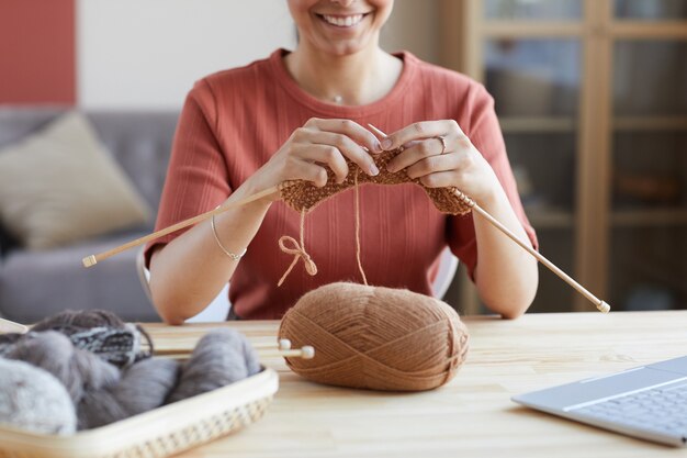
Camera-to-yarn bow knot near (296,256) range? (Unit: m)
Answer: 1.38 m.
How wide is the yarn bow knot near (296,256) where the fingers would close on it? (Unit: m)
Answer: 0.04 m.
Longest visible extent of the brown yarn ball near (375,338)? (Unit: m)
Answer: 0.15 m.
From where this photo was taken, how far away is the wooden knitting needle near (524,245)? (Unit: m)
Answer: 1.35 m.
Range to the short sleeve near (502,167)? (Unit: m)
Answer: 1.69 m.
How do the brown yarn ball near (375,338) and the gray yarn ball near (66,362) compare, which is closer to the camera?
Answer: The gray yarn ball.
